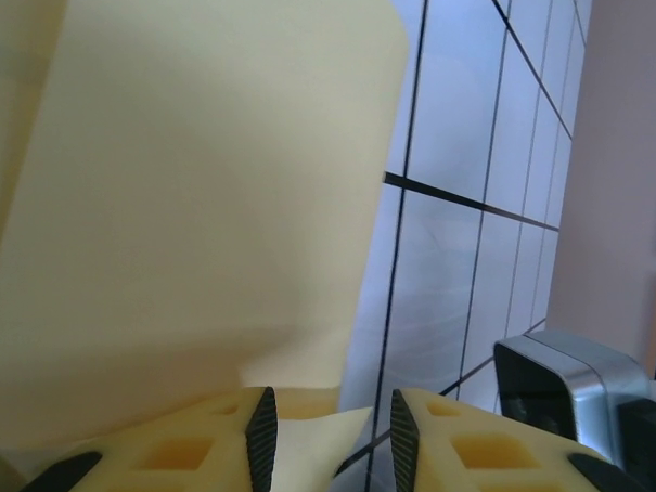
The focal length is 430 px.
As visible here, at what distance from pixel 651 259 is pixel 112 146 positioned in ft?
1.928

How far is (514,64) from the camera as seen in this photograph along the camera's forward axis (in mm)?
253

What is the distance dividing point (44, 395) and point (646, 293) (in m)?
0.595

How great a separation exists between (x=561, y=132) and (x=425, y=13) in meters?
0.322

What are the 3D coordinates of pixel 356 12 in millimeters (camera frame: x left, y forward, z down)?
(-8, 120, -66)

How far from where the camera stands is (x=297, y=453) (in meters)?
0.124

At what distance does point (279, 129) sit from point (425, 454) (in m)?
0.075

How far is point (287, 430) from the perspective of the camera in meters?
0.118

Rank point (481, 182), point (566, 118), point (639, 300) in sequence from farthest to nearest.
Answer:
point (639, 300), point (566, 118), point (481, 182)

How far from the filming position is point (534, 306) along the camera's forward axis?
40.7 centimetres

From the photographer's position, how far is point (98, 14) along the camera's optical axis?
6.6 centimetres

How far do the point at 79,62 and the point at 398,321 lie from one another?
0.135 meters

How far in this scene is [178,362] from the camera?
86mm

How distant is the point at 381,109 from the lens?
13.8 centimetres

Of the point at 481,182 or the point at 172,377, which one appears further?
the point at 481,182

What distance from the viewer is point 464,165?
206mm

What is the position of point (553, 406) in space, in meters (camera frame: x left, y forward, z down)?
(-0.063, 0.118, 0.045)

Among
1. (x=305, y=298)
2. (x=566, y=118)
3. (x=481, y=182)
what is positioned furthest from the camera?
(x=566, y=118)

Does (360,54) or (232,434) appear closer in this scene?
(232,434)

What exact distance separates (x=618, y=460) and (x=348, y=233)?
0.301 feet

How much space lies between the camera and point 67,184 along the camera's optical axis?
0.066 metres

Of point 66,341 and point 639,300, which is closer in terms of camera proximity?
point 66,341

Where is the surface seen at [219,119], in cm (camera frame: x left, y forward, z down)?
(2.2, 8.7, -2.6)
